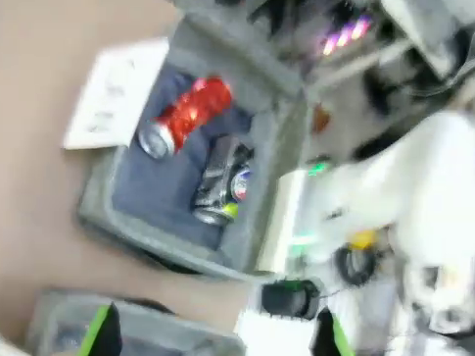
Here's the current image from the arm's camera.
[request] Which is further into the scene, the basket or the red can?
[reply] The red can, by depth.
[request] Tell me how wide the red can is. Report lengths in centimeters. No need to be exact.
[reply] 4 centimeters wide.
